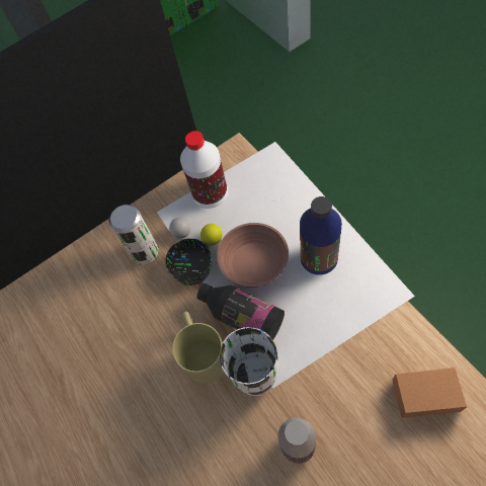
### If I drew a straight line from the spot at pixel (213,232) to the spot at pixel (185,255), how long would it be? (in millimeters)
69

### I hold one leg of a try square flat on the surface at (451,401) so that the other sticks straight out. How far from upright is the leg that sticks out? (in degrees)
0

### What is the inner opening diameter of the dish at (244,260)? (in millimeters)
115

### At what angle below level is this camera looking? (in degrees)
61

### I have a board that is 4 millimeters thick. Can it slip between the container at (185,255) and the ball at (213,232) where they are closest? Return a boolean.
true

